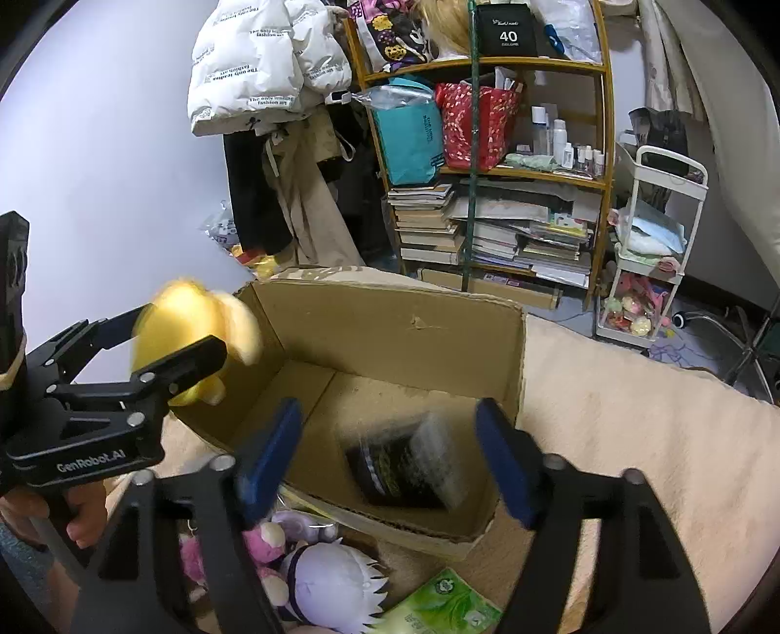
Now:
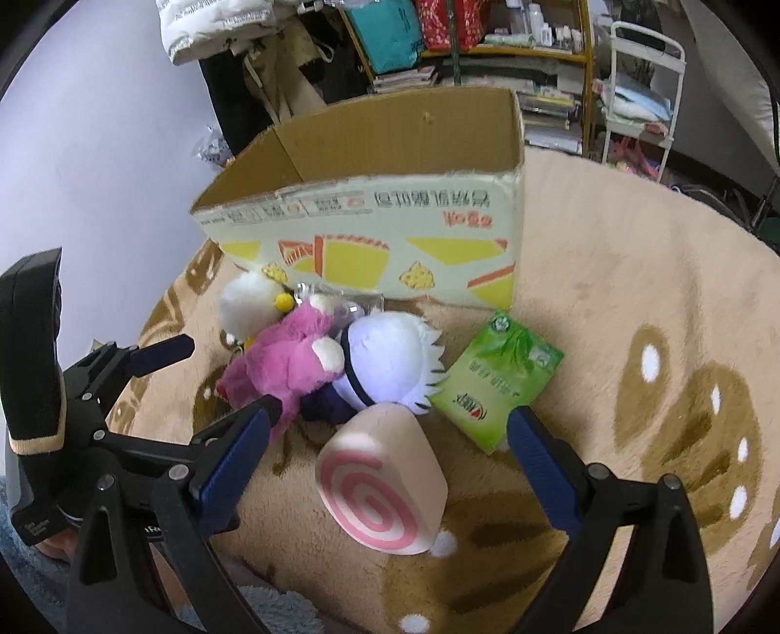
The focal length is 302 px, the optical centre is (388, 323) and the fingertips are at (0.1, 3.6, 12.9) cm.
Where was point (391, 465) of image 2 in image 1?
out of view
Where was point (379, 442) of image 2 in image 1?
out of view
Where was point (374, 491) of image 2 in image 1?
out of view
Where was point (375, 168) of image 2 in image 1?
[356, 360]
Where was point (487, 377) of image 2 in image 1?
[419, 628]
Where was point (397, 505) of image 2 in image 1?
out of view
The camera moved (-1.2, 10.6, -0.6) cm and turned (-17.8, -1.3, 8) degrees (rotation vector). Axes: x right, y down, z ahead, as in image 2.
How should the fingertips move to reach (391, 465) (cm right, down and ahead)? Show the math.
Match in image 1: out of view, so can't triangulate
Depth ≈ 12.4 cm
Right of the camera ≈ 0.1 cm
Down from the camera ≈ 6.3 cm
Offset = (right, down, depth) - fingertips = (0.1, 6.3, 12.4) - (0.1, 3.6, 12.9) = (0.0, 2.7, -0.5) cm
Between the fingers? no
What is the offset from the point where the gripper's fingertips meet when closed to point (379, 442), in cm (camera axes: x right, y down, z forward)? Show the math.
Match in image 1: out of view, so can't triangulate
Depth ≈ 12.8 cm
Right of the camera ≈ -0.4 cm
Down from the camera ≈ 5.3 cm
Offset = (right, down, depth) - fingertips = (-0.4, 5.3, 12.8) - (0.1, 3.6, 12.9) = (-0.5, 1.7, -0.1) cm
Between the fingers? maybe
